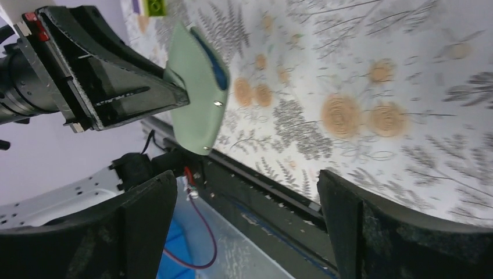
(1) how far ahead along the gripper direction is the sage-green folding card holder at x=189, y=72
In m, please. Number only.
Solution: 0.100
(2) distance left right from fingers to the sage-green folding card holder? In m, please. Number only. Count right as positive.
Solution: -0.050
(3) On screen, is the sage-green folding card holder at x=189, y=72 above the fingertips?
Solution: yes
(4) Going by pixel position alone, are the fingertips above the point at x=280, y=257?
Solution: yes
